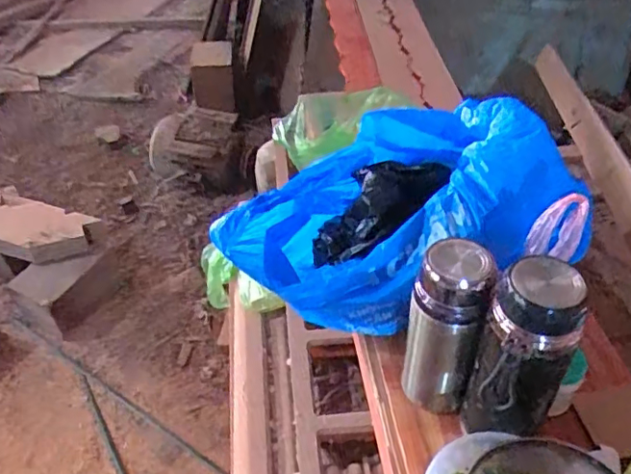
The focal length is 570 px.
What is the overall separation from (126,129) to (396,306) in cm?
203.8

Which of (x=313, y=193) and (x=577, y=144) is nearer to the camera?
(x=313, y=193)

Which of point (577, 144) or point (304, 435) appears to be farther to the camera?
point (577, 144)

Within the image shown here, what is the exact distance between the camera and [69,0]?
8.237 ft

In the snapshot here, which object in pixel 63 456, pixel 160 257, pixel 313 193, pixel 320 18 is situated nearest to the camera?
pixel 313 193

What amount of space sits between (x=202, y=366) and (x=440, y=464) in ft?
3.745

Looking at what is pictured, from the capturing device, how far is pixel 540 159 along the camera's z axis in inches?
32.13

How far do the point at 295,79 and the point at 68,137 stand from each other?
3.525ft

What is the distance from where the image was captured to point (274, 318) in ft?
3.903

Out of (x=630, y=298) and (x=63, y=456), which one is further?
(x=63, y=456)

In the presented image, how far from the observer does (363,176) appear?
2.925 feet

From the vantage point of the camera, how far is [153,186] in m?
2.364

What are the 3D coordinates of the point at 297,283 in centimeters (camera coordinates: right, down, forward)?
(-2.5, 6.7, 82.2)

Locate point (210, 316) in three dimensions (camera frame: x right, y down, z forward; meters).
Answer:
(-0.342, 0.258, 1.865)

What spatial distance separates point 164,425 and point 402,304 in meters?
1.011

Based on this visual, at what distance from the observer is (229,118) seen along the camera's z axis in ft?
7.315

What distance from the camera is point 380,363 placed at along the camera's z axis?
84.7 cm

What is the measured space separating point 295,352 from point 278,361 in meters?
0.046

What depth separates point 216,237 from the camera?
867 mm

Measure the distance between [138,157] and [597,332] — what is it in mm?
1983

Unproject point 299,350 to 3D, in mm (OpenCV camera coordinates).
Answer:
(-30, 213, 1082)

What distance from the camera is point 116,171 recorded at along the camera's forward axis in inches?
94.57

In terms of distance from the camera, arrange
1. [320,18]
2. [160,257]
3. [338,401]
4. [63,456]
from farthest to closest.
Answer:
1. [320,18]
2. [160,257]
3. [63,456]
4. [338,401]
